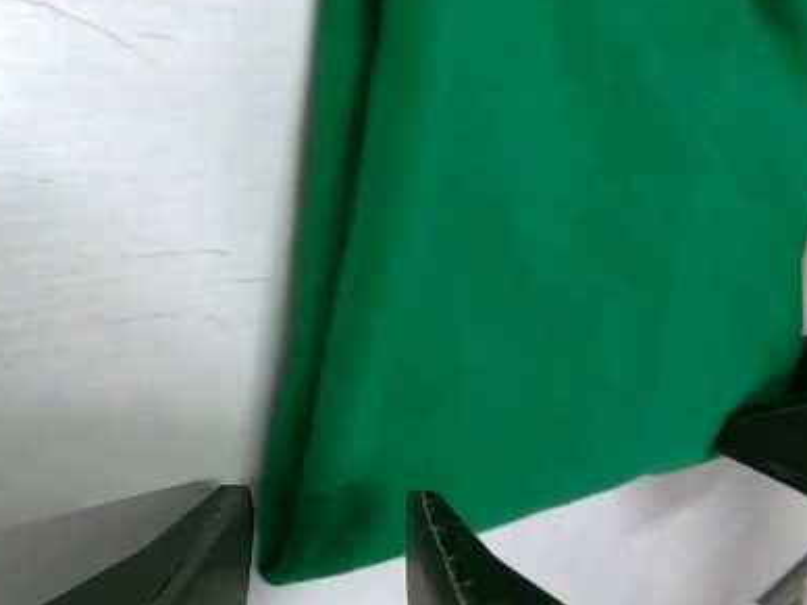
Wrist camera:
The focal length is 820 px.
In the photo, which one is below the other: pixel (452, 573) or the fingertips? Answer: pixel (452, 573)
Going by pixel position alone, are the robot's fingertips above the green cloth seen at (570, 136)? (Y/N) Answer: N
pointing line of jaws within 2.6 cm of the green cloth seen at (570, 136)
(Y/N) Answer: N
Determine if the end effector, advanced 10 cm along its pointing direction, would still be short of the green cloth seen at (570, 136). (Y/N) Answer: N
